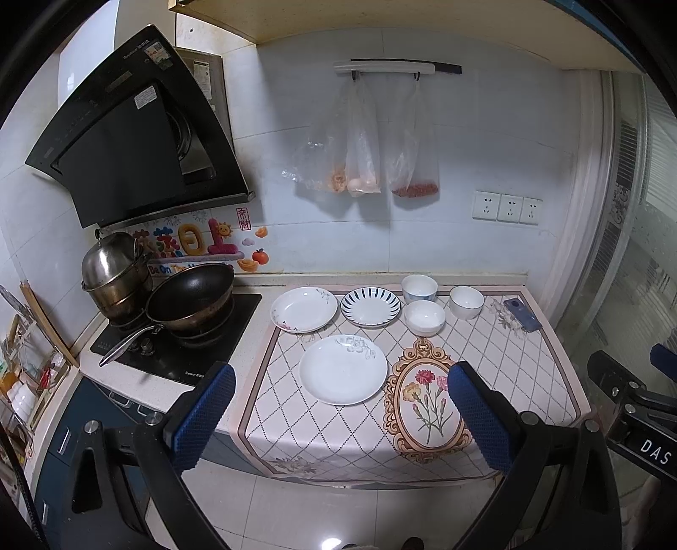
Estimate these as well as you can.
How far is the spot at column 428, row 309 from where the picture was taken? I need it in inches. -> 28.5 in
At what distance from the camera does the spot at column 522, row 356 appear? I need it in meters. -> 0.570 m
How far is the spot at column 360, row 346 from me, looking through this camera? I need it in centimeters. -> 65.8 cm
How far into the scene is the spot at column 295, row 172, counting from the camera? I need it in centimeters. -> 63.5 cm
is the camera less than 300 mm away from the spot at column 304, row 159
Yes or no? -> no
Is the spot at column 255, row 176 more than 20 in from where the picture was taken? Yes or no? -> yes
